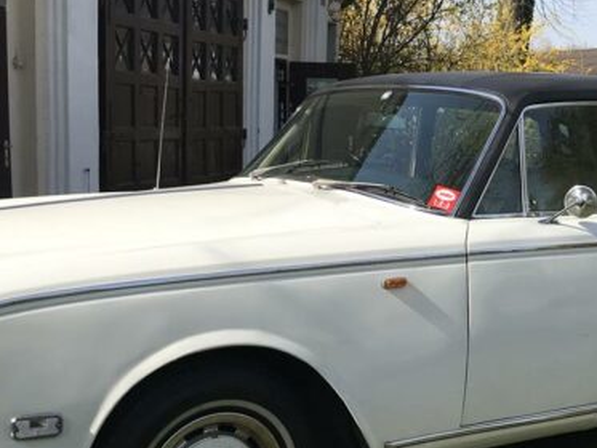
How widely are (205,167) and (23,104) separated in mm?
3176

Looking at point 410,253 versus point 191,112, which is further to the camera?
point 191,112

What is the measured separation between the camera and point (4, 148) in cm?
817

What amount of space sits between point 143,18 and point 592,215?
21.3ft

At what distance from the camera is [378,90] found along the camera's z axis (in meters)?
4.37

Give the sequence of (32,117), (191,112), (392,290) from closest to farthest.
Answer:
(392,290), (32,117), (191,112)

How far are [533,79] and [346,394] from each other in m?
1.60

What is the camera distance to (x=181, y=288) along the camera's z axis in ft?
10.0

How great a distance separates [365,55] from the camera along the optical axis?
53.5ft

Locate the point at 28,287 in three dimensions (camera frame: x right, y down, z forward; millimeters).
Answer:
(-730, 175, 2873)

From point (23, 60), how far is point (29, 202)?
462cm

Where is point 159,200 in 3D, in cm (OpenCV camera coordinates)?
(-53, -9, 405)

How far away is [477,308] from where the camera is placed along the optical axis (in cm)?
354

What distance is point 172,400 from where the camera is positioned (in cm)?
304

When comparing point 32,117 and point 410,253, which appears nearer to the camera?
point 410,253

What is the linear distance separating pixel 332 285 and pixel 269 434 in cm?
51

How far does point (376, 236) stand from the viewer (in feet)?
11.3

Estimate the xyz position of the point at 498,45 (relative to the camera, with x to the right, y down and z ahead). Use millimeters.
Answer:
(3274, -2912, 16793)

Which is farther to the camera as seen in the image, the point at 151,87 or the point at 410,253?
the point at 151,87

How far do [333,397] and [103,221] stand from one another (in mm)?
977

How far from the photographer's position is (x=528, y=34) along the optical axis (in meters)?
17.5

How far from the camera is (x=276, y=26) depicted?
13.5 meters

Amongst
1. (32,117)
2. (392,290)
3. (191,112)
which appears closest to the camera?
(392,290)
